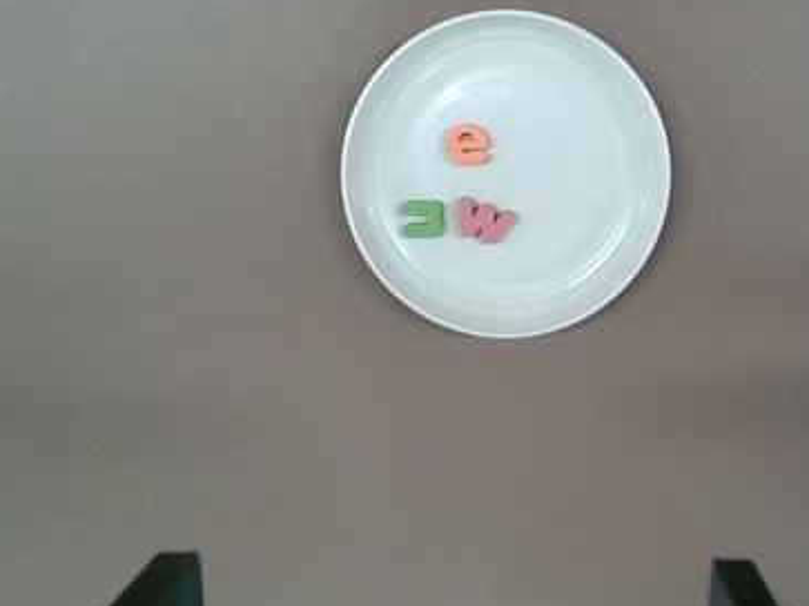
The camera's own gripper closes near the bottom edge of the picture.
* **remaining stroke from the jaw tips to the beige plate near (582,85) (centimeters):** 38
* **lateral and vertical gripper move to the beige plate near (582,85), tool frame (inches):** right: 2, then up: 5
